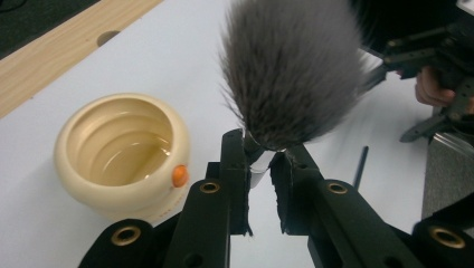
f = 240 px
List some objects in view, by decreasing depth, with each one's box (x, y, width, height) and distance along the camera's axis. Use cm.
dark thin stick: [353, 146, 16, 44]; 32.6 cm
cream ceramic bowl: [55, 94, 135, 128]; 26.8 cm

